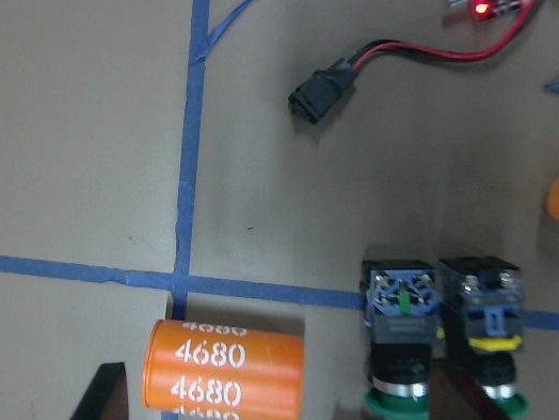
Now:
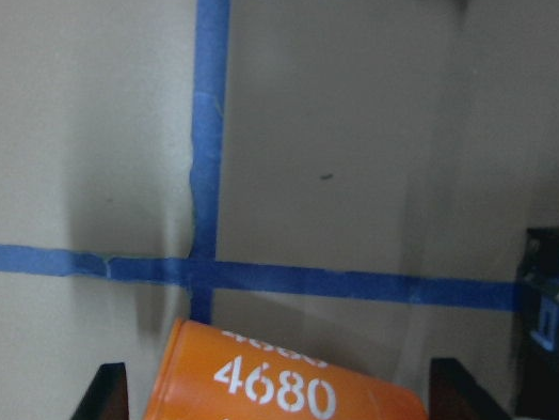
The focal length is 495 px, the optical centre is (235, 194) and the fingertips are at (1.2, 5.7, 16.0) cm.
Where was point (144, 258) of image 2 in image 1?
[148, 272]
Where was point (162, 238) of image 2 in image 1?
[159, 261]
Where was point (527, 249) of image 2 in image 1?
[362, 272]
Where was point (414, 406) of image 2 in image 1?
[293, 348]
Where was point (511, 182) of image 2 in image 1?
[351, 234]
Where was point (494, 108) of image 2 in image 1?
[337, 192]
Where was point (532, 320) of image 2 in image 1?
[364, 312]
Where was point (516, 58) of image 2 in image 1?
[345, 167]
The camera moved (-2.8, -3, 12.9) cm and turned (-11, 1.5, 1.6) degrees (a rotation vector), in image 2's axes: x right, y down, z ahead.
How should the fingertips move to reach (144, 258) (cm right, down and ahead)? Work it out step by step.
Match in image 1: (148, 272)
Lens distortion: small
Corrected for the turn = (148, 272) rotated by (11, -1.5, -1.6) degrees = (137, 179)
Shift in y = 179 - 258 = -79 px
Pixels from centre = 179 - 194 = -15 px
Depth = (focal length × move down - pixels from centre × move ahead) / shift = (495 × (-3) - (-15) × 12.9) / (-79) = (-1485 - (-193.5)) / (-79) = -1291.5 / (-79) = 16.3 cm
Right of the camera = (x - centre x) × depth / focal length = (144 - 235) × 16.3 / 495 = -3.0 cm
Down from the camera = (y - centre y) × depth / focal length = (258 - 194) × 16.3 / 495 = 2.1 cm
Offset = (right, down, depth) - fingertips = (-3.0, 2.1, 16.3) - (1.2, 5.7, 16.0) = (-4.2, -3.6, 0.3) cm
Would closing now pinch that exact spot? no
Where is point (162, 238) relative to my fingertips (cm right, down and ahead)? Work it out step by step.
Match in image 1: (159, 261)
Lens distortion: small
Corrected for the turn = (159, 261) rotated by (11, -1.5, -1.6) degrees = (147, 168)
Shift in y = 168 - 238 = -70 px
Pixels from centre = 168 - 194 = -26 px
Depth = (focal length × move down - pixels from centre × move ahead) / shift = (495 × (-3) - (-26) × 12.9) / (-70) = (-1485 - (-335.4)) / (-70) = -1149.6 / (-70) = 16.4 cm
Right of the camera = (x - centre x) × depth / focal length = (162 - 235) × 16.4 / 495 = -2.4 cm
Down from the camera = (y - centre y) × depth / focal length = (238 - 194) × 16.4 / 495 = 1.5 cm
Offset = (right, down, depth) - fingertips = (-2.4, 1.5, 16.4) - (1.2, 5.7, 16.0) = (-3.6, -4.2, 0.4) cm
Would closing now pinch that exact spot? no
